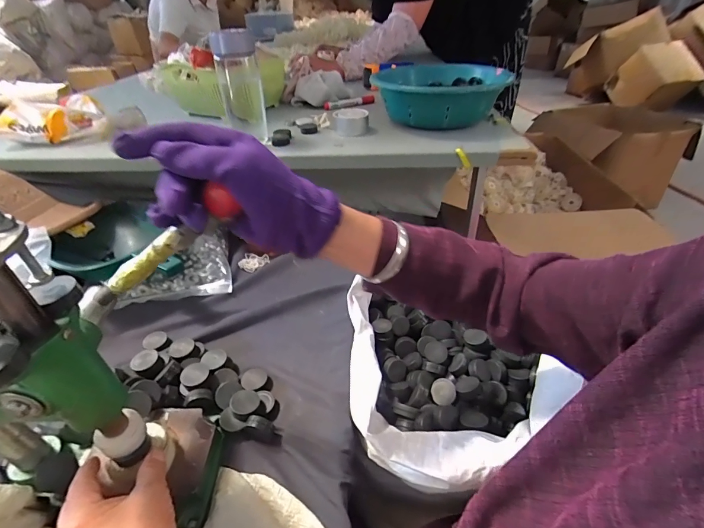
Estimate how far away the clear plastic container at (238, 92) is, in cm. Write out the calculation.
Edges: (239, 28), (260, 141)
Real size across the line of sight ~ 19.2 cm
Apparent size = sqrt((260 - 239)**2 + (141 - 28)**2) = 115 px
Focal length ~ 360 px
Distance = focal length * real size / apparent size = 360 * 19.2 / 115 = 60.1 cm
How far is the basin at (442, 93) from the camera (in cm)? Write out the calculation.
Edges: (370, 80), (513, 80)
Real size across the line of sight ~ 27.9 cm
Apparent size = 513 - 370 = 143 px
Distance = focal length * real size / apparent size = 360 * 27.9 / 143 = 70.2 cm
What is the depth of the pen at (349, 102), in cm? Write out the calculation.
Edges: (323, 107), (374, 98)
Real size across the line of sight ~ 12.5 cm
Apparent size = sqrt((374 - 323)**2 + (107 - 98)**2) = 52 px
Distance = focal length * real size / apparent size = 360 * 12.5 / 52 = 86.5 cm
